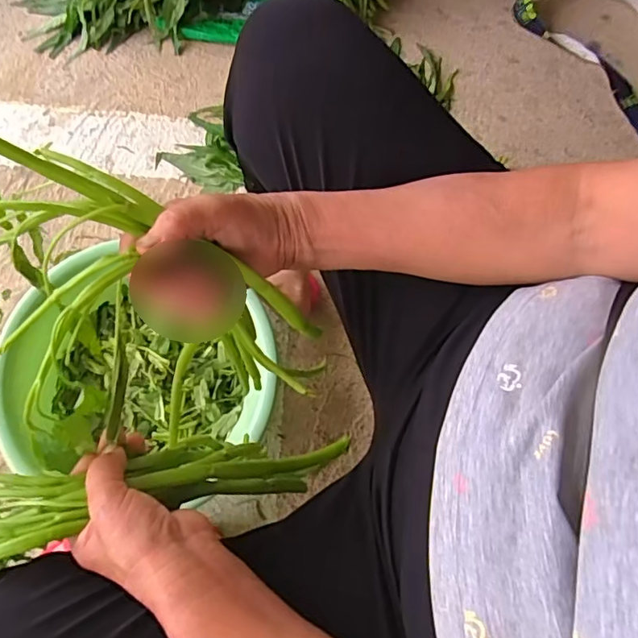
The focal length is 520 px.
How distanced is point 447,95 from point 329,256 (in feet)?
2.271

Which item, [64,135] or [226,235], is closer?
[226,235]

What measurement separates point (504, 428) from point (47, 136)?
82.5 cm

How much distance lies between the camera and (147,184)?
81.1cm

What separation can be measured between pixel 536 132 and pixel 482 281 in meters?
0.671

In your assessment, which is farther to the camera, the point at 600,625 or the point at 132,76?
the point at 132,76

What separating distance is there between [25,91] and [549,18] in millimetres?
968

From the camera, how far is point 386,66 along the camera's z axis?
1.334ft

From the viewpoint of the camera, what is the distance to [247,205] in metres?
0.335

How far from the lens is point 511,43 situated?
0.964 m

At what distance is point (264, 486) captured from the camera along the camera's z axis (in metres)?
0.446

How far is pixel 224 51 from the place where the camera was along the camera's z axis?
889 millimetres

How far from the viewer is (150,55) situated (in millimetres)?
861

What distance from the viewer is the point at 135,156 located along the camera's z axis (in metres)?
0.821

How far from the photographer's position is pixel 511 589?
10.74 inches

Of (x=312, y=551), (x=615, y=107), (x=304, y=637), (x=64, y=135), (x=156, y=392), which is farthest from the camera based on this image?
(x=615, y=107)

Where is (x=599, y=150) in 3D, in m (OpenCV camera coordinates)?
(0.482, -0.297, 0.926)

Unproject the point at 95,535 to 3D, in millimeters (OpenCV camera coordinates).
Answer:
(-139, 132, 328)

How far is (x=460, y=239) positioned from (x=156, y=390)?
49.2cm

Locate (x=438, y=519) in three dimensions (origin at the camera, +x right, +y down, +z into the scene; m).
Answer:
(0.062, 0.105, 0.301)

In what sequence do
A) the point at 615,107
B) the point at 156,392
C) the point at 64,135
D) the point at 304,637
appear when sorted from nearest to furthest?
the point at 304,637 < the point at 156,392 < the point at 64,135 < the point at 615,107

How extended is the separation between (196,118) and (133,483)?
674mm

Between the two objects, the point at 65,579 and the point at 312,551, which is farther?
the point at 312,551
